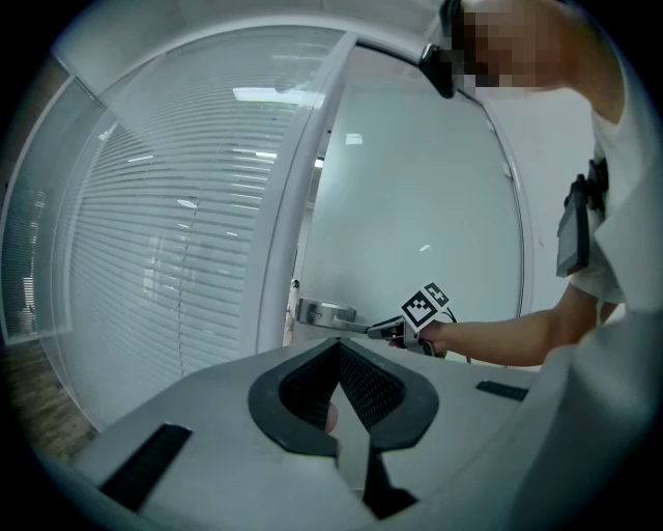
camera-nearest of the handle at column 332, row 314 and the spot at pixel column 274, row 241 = spot at pixel column 274, row 241
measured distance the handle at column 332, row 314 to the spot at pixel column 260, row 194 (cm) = 27
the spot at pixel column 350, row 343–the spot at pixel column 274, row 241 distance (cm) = 21
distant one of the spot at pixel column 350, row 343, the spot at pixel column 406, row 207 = spot at pixel column 406, row 207
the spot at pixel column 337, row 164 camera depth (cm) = 32
